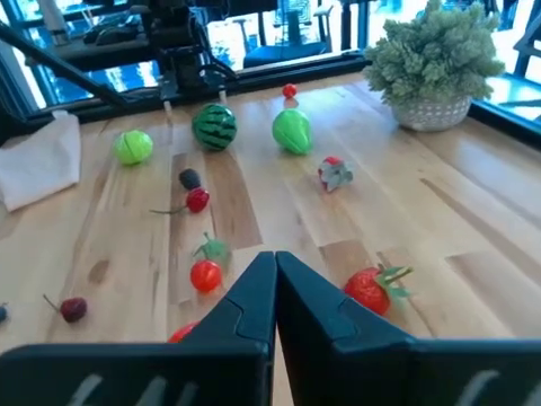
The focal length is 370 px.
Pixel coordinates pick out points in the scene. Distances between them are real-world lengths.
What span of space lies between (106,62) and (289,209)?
3.071 ft

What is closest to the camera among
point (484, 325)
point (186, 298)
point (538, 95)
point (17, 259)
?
point (484, 325)

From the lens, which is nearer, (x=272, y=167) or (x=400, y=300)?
(x=400, y=300)

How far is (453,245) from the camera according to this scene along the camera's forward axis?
1.021 feet

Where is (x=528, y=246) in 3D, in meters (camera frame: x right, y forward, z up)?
(0.203, 0.303, -0.034)

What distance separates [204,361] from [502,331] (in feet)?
0.878

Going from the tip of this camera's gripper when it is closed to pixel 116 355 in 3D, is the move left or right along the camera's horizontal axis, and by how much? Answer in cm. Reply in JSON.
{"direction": "left", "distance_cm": 1.7}

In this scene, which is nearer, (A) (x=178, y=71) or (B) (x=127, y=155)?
(B) (x=127, y=155)

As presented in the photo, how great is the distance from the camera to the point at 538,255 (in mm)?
294

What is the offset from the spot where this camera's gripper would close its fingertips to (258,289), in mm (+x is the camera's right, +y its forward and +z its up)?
(-5, -31, 0)

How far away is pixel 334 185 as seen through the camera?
0.388 m

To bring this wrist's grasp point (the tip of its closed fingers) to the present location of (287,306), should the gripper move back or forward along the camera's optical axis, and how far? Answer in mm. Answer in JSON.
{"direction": "back", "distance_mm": 23}

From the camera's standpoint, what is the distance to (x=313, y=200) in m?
0.385

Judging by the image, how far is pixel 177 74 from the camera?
0.675 m

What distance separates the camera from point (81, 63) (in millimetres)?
1037

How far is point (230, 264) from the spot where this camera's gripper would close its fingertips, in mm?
212

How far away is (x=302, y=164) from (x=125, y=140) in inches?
9.46

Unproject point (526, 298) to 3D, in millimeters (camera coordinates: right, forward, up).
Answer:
(175, 262, -65)

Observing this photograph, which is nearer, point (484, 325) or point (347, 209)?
point (484, 325)

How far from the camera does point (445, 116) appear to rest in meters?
0.458

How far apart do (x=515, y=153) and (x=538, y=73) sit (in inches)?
113.69

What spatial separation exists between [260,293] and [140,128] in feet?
1.972

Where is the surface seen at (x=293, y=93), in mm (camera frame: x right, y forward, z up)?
(40, 657, 196)

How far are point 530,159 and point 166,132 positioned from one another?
485 mm

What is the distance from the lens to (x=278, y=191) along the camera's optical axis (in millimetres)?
406

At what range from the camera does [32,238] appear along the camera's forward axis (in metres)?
0.375

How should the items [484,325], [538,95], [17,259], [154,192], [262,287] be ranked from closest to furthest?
[262,287] → [484,325] → [17,259] → [154,192] → [538,95]
